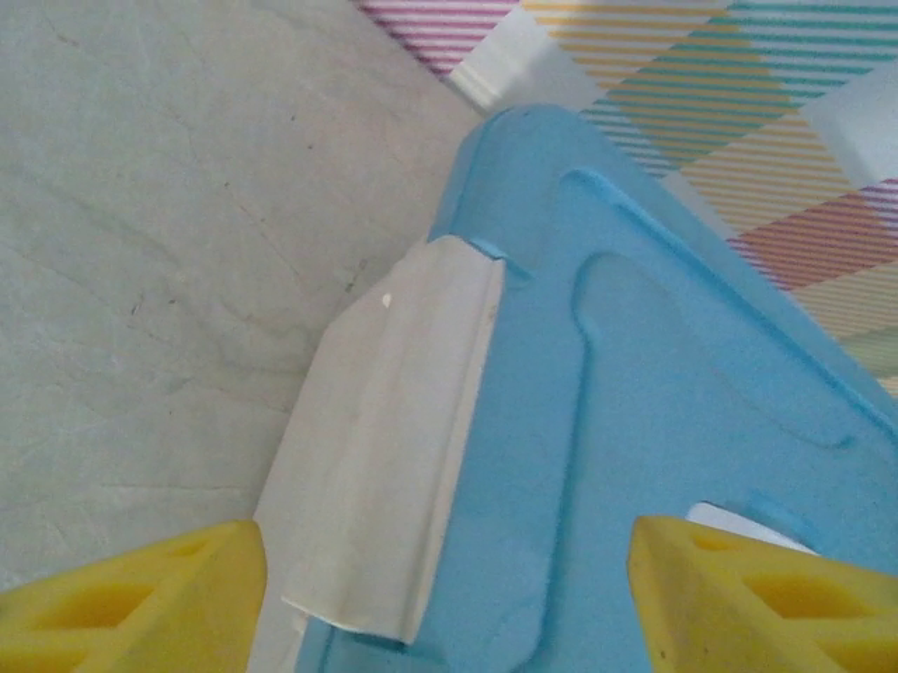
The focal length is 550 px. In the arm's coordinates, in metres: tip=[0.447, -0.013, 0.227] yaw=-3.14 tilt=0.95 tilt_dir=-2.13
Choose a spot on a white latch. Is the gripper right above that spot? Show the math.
White latch: pixel (386, 449)
Going straight down, the gripper lands at: (370, 541)
Offset right in the picture: about 0.004 m
Offset up in the picture: about 0.019 m
Picture right, in the arm's axes = (cos(yaw), sin(yaw)) = (cos(-3.14), sin(-3.14)) = (-1.000, -0.002)
Picture up, in the arm's axes = (-sin(yaw), cos(yaw)) = (0.002, -1.000)
Move = offset right * picture right + offset up * picture up = 0.004 * (-1.000, -0.002) + 0.019 * (0.002, -1.000) = (-0.004, -0.019) m
Target = tip + move = (0.447, -0.013) + (-0.004, -0.019) = (0.443, -0.032) m
Length of the move = sqrt((-0.004)^2 + (-0.019)^2) = 0.019 m
Lined up (within 0.02 m)? 0.019 < 0.02, so yes
